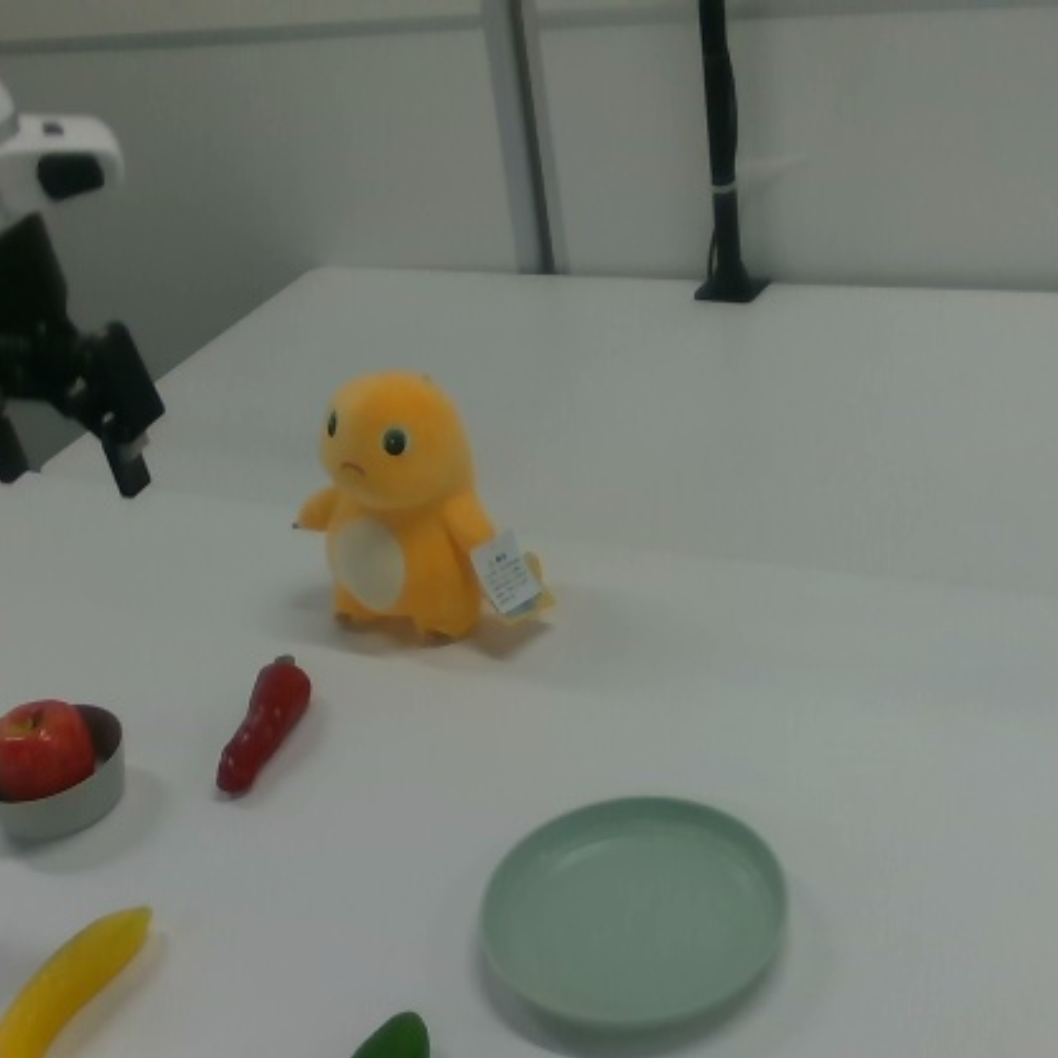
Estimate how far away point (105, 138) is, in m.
0.808
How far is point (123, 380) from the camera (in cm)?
84.5
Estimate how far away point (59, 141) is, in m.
0.795
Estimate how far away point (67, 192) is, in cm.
80.4
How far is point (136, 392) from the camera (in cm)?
86.4
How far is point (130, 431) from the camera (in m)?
0.855
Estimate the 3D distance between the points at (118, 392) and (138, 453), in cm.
5.3
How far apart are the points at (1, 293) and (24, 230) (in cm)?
3.8
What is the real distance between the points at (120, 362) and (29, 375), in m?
0.052
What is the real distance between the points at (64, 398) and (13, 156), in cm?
13.4
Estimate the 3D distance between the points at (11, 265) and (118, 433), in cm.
10.8
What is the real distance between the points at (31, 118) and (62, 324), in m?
0.108
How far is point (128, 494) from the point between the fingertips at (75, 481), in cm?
5.0
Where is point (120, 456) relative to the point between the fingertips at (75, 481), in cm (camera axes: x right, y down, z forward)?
3.8, -1.1, -4.2
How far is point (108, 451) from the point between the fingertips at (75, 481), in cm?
5.8
